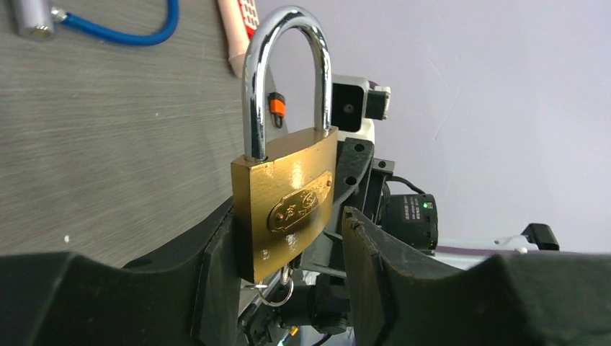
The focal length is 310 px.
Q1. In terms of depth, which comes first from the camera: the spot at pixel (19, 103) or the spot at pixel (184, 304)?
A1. the spot at pixel (184, 304)

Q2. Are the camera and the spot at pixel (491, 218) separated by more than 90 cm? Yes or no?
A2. no

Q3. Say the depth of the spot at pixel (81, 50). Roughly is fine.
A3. about 30 cm

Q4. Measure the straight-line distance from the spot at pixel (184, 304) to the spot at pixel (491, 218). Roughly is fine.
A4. about 75 cm

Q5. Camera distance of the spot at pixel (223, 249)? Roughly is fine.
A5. about 9 cm

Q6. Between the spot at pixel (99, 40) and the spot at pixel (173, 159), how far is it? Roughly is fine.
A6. about 15 cm

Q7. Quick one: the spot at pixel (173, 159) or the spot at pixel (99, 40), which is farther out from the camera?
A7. the spot at pixel (173, 159)

